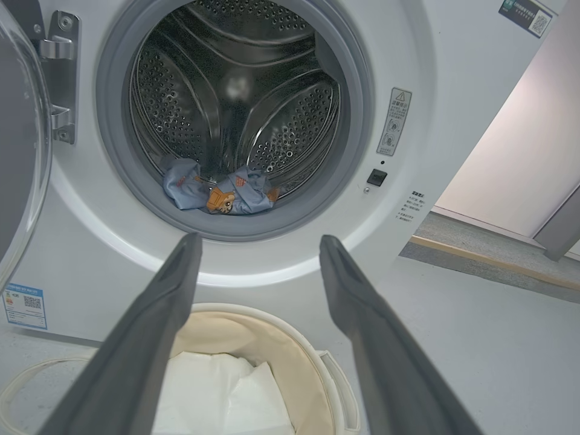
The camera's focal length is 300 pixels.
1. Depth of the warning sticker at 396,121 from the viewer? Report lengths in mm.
375 mm.
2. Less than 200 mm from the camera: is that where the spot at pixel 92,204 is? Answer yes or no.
No.
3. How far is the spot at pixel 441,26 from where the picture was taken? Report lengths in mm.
305 mm.
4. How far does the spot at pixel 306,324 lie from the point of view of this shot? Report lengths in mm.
538 mm.
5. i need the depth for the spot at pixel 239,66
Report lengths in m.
0.612 m.
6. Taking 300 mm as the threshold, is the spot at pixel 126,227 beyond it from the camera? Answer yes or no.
Yes.
